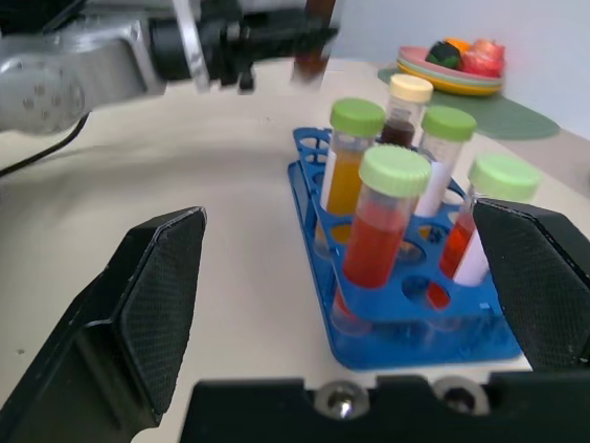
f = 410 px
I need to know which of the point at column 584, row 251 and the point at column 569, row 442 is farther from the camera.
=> The point at column 584, row 251
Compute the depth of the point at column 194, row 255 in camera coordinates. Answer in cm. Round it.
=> 10 centimeters
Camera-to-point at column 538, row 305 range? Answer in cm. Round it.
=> 8 centimeters
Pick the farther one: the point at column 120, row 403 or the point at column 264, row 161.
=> The point at column 264, row 161
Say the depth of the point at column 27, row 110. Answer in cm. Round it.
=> 27 centimeters
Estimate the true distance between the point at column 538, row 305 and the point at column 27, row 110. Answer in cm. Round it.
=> 30 centimeters
